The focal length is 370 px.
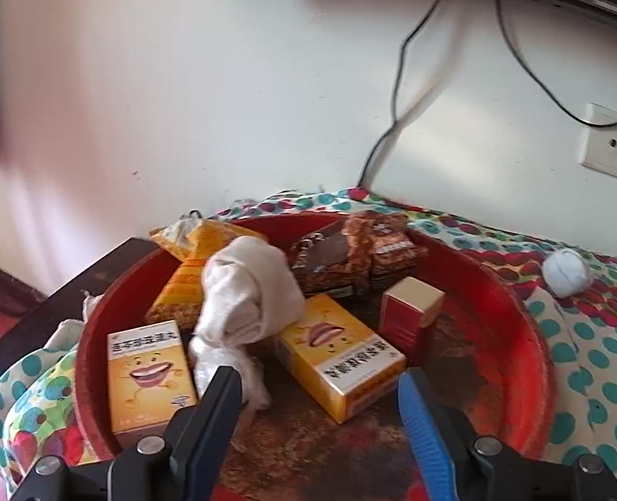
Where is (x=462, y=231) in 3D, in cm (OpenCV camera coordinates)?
(19.7, -2.6, 44.3)

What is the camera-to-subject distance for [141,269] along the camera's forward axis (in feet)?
0.941

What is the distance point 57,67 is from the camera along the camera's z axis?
0.623m

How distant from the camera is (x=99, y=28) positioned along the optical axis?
0.541 m

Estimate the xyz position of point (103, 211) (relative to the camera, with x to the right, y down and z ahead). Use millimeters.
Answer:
(-478, -97, 761)

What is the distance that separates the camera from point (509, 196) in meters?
0.437

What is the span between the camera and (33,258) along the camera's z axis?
1047mm

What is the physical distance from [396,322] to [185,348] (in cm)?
14.6

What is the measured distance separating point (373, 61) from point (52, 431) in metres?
0.509

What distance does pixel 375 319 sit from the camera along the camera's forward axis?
0.293m

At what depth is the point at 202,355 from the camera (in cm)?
20.0

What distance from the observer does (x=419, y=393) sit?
0.096m

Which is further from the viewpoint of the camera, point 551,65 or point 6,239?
point 6,239

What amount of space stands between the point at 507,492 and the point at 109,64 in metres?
0.787

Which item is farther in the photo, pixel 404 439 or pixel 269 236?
pixel 269 236

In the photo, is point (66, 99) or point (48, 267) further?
point (48, 267)

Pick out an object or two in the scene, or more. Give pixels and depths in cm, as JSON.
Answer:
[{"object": "small red box", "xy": [410, 311], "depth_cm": 21.2}, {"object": "limp cream sock", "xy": [245, 308], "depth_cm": 19.2}, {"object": "round red tray", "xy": [517, 317], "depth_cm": 24.6}]

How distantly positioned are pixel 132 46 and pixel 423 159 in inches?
21.33
